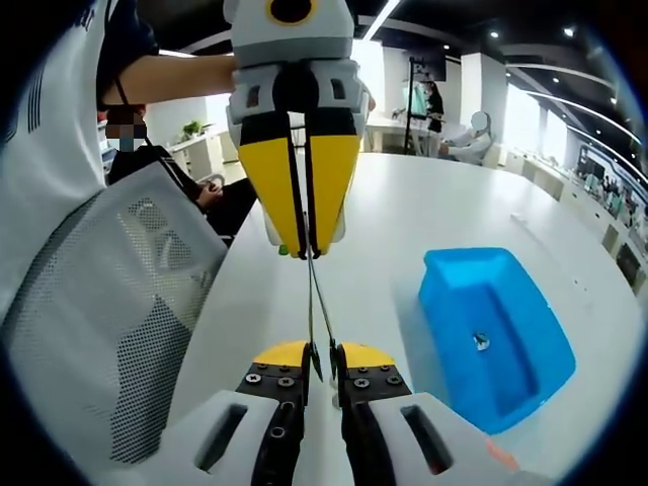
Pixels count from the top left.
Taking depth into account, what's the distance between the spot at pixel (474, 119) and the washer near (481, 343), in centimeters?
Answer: 245.0 cm
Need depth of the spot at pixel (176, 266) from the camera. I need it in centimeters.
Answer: 21.3 cm
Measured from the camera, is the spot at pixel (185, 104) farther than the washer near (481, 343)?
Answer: Yes
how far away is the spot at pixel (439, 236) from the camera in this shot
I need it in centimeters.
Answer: 29.4 cm
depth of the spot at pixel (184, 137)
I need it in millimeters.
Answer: 2615 mm
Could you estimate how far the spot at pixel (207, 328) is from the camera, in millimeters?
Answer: 177 mm
